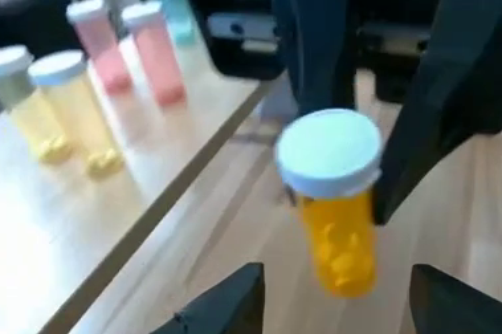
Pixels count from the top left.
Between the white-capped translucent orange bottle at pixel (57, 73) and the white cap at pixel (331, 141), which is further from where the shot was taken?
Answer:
white-capped translucent orange bottle
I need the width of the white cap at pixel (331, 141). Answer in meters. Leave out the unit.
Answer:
0.027
